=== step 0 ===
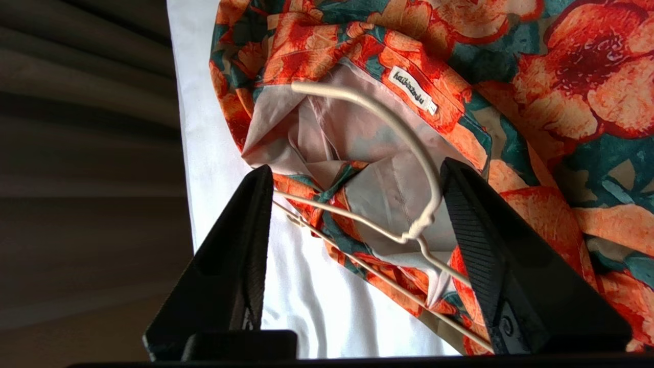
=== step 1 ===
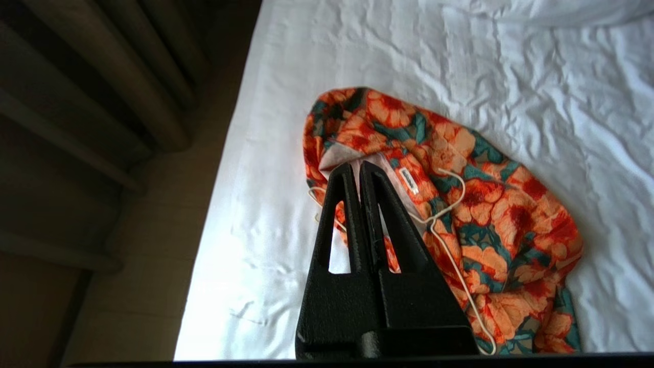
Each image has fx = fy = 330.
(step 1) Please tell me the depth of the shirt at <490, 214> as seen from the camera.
56.7 cm
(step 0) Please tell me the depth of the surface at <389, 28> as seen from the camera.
30.9 cm
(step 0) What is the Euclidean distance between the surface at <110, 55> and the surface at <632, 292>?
134.4 cm
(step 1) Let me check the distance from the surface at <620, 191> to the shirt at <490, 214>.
26.9 cm
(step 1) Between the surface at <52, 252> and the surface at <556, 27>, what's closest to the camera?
The surface at <556, 27>
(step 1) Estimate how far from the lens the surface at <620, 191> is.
60.6 cm
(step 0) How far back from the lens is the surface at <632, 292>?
19.6 cm
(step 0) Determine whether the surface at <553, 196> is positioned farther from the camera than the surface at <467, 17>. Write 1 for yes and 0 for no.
0
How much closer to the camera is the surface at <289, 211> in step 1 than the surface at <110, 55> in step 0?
43.5 cm
